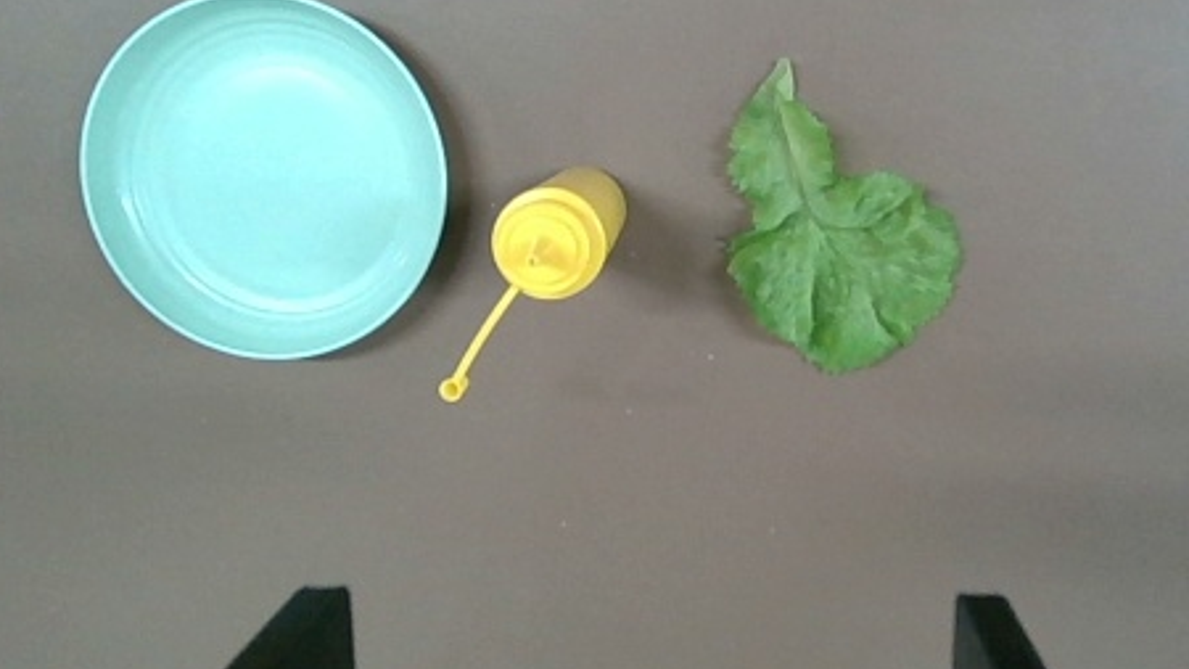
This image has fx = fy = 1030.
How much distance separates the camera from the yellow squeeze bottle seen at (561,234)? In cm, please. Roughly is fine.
42 cm.

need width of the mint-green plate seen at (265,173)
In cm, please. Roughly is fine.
20 cm.

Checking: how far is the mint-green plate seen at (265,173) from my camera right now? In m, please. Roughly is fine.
0.56 m.

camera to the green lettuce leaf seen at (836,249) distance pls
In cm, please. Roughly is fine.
56 cm.

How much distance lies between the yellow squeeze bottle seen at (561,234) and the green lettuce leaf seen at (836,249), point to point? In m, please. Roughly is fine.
0.19 m.

